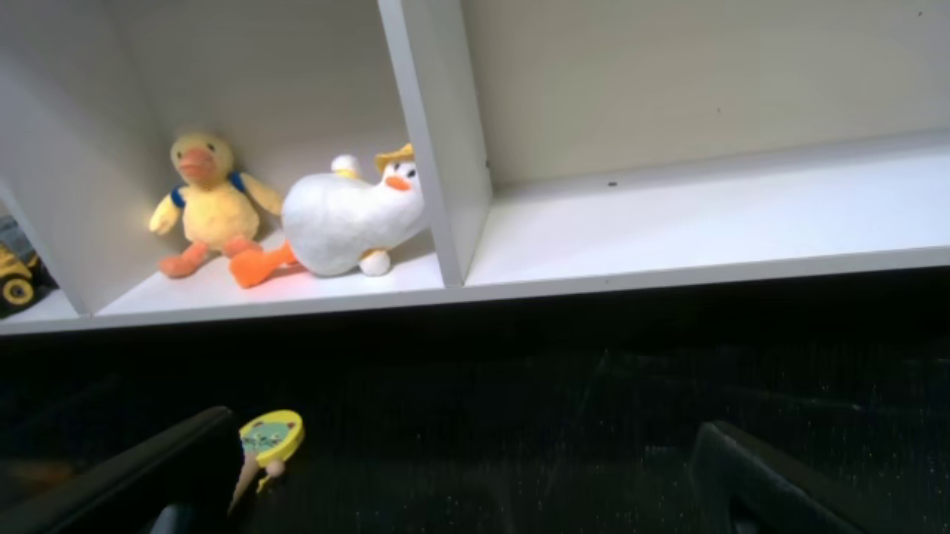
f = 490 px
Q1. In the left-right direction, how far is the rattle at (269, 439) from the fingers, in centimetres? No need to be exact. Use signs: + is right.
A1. -14

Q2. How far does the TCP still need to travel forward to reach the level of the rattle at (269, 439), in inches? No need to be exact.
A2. 6

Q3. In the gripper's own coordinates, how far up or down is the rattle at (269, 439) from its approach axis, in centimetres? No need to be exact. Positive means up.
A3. -19

